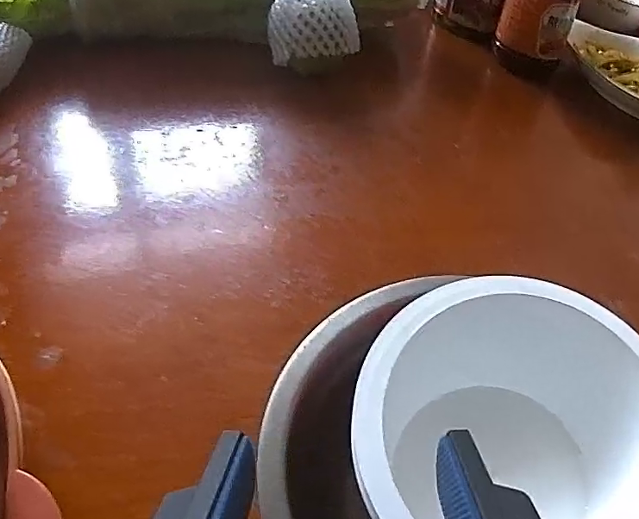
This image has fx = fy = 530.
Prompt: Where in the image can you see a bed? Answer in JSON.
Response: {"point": null}

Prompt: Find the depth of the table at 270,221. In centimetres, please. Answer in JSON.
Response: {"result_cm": 26.5}

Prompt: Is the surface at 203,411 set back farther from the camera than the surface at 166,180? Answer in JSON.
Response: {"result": false}

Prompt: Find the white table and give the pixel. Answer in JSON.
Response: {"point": null}

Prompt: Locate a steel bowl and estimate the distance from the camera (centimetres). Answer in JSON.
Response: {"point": [303, 480], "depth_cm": 13.8}

